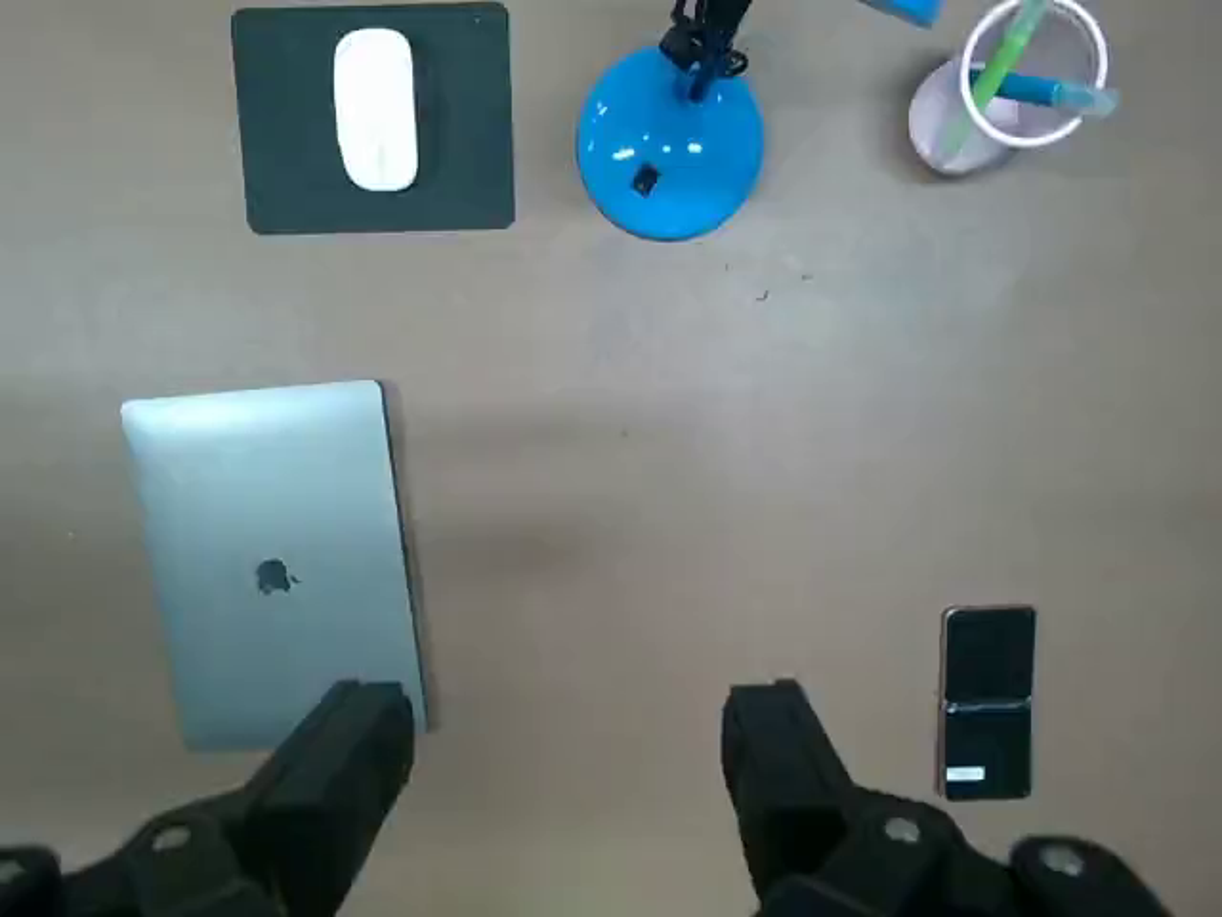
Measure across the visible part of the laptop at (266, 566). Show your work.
Real size ~ 21.2 cm
Edges: (155, 582), (402, 547)
Size in pixels = sqrt((402 - 155)**2 + (582 - 547)**2) = 249 px
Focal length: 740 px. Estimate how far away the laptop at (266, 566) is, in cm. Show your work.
Distance from the camera = focal length * real size / size in pixels = 740 * 21.2 / 249 = 63.0 cm
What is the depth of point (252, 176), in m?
0.560
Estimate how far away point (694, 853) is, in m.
0.638
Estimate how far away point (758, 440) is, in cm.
58.3
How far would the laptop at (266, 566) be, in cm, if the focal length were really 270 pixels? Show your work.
Distance from the camera = focal length * real size / size in pixels = 270 * 21.2 / 249 = 23.0 cm
